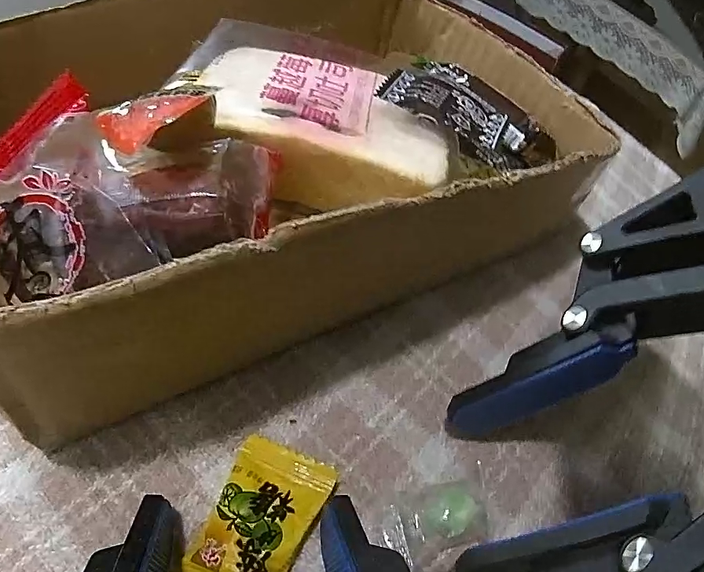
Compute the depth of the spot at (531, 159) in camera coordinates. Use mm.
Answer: The depth is 212 mm.
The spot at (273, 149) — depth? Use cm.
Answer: It's 15.9 cm away.
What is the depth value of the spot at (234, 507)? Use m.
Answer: Roughly 0.108 m from the viewpoint.
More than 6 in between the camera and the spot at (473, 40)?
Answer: yep
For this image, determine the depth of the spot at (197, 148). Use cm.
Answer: It's 13.8 cm away.
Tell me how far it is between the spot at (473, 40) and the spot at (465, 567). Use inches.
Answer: The distance is about 9.9 in.
